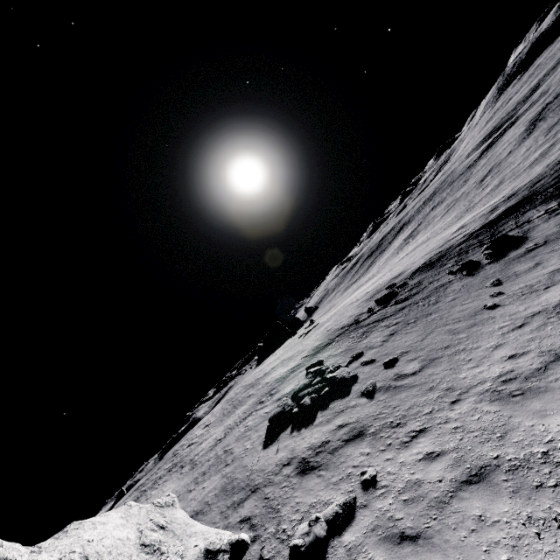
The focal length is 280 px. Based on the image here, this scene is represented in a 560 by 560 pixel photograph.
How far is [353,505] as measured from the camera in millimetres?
6477

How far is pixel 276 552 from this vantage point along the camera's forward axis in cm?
655

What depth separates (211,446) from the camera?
19.3 m

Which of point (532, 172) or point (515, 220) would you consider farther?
point (532, 172)

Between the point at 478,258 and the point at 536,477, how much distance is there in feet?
59.0

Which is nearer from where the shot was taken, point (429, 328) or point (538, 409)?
point (538, 409)

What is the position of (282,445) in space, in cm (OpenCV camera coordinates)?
(9, 682, 1152)

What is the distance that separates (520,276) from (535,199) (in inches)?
560

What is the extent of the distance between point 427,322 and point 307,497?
1073 centimetres

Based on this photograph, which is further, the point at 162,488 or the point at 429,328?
the point at 162,488

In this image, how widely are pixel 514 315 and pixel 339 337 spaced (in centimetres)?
1343

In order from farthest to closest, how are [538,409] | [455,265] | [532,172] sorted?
[532,172], [455,265], [538,409]

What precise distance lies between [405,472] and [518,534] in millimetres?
2557

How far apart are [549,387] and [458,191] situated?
218ft

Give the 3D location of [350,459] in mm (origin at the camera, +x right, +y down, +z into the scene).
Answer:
(2066, 5273, 8211)

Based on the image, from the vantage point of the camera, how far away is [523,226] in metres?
19.2

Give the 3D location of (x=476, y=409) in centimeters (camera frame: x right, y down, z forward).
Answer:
(500, 329, 713)

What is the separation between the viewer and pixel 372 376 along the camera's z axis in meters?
12.6

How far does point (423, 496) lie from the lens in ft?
18.7

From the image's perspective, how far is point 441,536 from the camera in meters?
4.78

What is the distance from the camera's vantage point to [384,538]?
17.5ft

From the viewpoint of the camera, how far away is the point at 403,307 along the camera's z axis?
19625mm

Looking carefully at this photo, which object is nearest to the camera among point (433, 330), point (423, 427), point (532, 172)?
point (423, 427)
